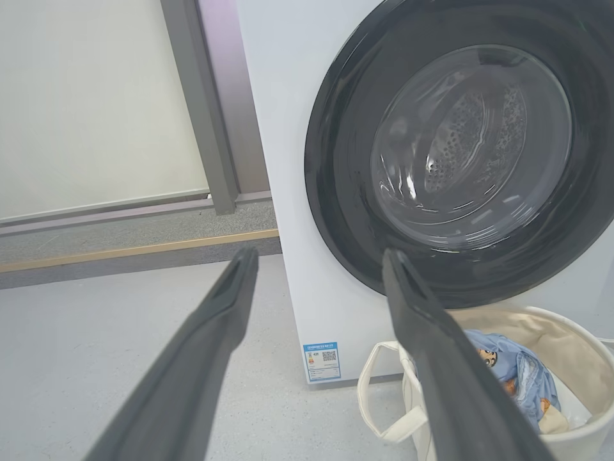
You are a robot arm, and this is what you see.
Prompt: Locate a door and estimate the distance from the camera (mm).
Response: 479,146, 467 mm

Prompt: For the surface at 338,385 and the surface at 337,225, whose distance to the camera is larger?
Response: The surface at 338,385.

